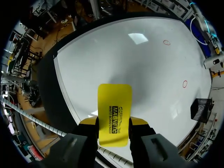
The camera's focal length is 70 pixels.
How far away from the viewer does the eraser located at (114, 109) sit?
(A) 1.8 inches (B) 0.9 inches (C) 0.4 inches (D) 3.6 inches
D
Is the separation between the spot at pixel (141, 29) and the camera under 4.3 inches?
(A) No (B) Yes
A
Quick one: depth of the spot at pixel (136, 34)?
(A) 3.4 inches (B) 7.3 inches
B
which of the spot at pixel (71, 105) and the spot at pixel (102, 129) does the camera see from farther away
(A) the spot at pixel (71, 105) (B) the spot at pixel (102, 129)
A
